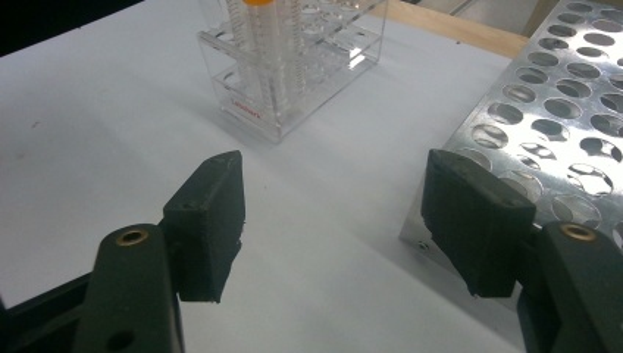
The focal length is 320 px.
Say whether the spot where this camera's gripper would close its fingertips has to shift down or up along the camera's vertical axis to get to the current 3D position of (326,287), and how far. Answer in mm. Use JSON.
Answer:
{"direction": "down", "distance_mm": 62}

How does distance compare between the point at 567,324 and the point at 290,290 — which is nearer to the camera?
the point at 567,324

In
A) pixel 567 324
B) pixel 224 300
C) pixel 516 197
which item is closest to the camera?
pixel 567 324

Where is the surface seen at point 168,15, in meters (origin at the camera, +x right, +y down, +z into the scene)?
(-0.191, -0.215, 0.425)

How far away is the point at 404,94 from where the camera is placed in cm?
30.8

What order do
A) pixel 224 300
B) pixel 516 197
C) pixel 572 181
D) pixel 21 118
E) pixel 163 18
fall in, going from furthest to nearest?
pixel 163 18
pixel 21 118
pixel 224 300
pixel 572 181
pixel 516 197

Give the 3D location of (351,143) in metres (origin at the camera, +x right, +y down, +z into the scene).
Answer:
(0.034, -0.028, 0.271)

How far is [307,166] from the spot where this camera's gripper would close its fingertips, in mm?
145

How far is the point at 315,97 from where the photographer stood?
0.984ft

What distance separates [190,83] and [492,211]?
324mm

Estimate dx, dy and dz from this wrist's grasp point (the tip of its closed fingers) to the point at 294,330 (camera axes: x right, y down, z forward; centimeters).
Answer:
(-1.8, 8.1, 6.8)

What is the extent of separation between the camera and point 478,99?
0.302 metres

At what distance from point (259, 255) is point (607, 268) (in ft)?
0.590

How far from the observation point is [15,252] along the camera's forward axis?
0.215 meters

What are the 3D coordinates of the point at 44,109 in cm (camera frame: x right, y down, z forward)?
(-25.9, -6.5, 30.9)

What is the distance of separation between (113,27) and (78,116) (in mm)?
176

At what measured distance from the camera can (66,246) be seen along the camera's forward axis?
0.217 m

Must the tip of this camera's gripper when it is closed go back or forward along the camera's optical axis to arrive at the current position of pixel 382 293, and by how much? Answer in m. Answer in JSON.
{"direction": "forward", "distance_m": 0.080}

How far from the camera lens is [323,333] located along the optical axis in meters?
0.180

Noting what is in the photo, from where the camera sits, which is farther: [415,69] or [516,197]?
[415,69]

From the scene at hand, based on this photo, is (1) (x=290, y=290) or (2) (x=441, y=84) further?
(2) (x=441, y=84)

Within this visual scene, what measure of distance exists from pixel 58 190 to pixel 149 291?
0.843ft

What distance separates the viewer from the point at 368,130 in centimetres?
28.0

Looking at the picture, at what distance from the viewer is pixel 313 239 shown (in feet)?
0.711

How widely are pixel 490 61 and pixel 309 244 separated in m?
0.285

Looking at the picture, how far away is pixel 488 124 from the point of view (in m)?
0.175

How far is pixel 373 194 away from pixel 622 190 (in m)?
0.133
